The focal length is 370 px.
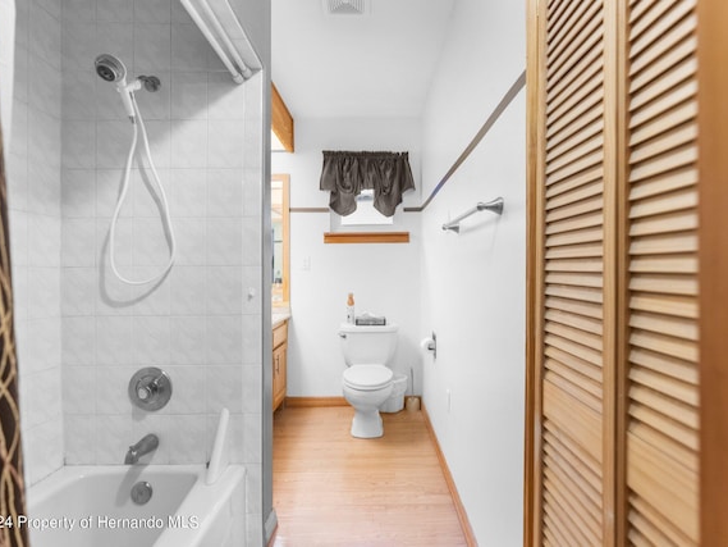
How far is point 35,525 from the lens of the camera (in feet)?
4.32

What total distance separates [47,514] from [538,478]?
1655 mm

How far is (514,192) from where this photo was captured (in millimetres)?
1084

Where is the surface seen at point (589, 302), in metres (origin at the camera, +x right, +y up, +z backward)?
(0.37, -0.05, -0.59)

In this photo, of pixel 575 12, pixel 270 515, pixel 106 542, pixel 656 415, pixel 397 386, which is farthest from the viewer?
pixel 397 386

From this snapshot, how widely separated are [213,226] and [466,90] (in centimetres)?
126

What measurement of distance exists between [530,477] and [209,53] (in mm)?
1815

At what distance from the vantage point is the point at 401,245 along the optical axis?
3302 mm

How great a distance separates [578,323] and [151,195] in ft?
5.20

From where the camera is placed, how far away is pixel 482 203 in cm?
135

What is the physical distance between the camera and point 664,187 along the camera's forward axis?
0.42 meters

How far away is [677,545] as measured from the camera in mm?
404

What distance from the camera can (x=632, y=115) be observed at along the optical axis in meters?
0.47

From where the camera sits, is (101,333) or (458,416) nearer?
(101,333)

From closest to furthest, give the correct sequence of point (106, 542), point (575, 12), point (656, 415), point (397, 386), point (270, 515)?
point (656, 415) < point (575, 12) < point (106, 542) < point (270, 515) < point (397, 386)

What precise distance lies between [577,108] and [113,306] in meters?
1.71

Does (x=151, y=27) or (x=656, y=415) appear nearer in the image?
(x=656, y=415)

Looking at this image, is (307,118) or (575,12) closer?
(575,12)

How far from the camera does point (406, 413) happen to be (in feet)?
10.1

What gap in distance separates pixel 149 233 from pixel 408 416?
7.65 feet

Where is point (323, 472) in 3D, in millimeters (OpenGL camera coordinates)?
(-240, -1180, -2212)

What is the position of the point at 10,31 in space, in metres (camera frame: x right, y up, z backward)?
(-0.28, 0.20, -0.31)

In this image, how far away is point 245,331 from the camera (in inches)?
60.6
